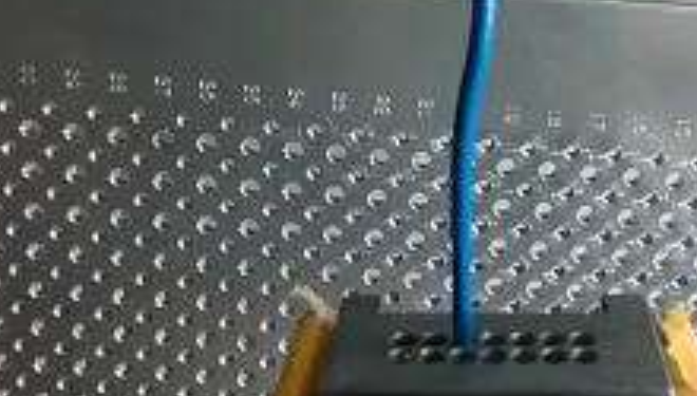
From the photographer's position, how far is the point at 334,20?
432mm

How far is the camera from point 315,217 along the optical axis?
0.462 meters

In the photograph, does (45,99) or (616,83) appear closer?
(616,83)

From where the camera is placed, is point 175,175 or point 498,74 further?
point 175,175

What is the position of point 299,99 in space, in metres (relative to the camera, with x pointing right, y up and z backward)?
(-0.022, 0.045, -0.445)

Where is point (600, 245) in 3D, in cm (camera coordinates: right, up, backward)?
(12.1, -2.3, -44.7)

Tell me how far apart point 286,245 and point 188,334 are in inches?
2.71

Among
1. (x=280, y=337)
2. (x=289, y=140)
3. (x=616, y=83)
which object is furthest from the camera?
(x=280, y=337)

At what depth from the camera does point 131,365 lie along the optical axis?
495 millimetres

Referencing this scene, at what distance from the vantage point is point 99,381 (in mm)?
499

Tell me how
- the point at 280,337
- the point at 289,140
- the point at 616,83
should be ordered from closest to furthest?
the point at 616,83
the point at 289,140
the point at 280,337

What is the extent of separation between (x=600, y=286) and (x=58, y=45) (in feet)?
0.899

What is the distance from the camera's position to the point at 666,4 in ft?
1.352

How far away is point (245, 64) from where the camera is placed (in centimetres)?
44.3

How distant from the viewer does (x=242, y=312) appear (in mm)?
480

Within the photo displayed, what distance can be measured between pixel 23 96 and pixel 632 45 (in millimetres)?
277

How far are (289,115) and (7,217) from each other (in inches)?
5.67

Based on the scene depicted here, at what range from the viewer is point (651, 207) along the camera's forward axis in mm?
439

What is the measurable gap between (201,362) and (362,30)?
186 millimetres

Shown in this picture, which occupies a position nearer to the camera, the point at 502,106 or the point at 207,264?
the point at 502,106

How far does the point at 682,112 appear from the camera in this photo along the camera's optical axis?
0.424m

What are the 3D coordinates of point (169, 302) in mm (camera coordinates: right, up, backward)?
(-87, -52, -485)

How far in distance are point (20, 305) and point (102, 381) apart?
0.178 ft
